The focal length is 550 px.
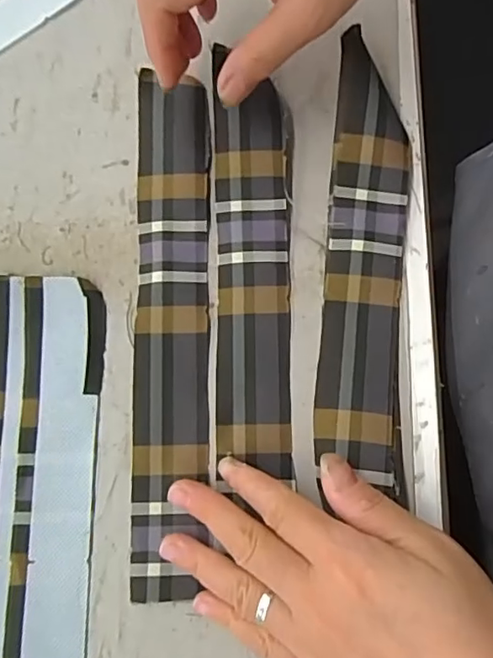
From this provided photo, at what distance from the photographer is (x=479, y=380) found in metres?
0.237

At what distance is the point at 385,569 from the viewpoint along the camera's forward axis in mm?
188

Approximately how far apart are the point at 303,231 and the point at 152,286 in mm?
80

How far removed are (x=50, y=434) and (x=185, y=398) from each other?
65mm

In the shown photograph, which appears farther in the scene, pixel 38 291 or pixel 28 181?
pixel 28 181

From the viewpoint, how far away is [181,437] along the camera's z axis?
0.851ft

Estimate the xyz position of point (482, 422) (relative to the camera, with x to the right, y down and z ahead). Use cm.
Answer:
(10.3, 4.1, 23.1)

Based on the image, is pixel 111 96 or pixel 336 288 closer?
pixel 336 288

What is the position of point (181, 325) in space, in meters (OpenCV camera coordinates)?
(-0.031, -0.001, 0.271)

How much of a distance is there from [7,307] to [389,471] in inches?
7.70

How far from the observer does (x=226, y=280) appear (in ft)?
0.906

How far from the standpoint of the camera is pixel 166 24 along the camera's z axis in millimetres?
249

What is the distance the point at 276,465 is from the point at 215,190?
0.458 feet

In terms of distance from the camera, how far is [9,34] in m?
0.320

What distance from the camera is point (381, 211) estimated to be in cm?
27.3

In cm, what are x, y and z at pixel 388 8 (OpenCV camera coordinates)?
(7.9, -17.4, 30.5)

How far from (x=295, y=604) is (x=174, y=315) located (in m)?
0.141

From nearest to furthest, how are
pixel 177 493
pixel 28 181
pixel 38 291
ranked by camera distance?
pixel 177 493 → pixel 38 291 → pixel 28 181

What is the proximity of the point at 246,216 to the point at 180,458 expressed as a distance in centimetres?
12.3

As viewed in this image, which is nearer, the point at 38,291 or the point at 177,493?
the point at 177,493

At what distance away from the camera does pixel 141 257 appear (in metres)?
0.282

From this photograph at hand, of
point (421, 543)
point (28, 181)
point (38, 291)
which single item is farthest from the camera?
point (28, 181)

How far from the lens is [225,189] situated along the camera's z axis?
0.282 metres
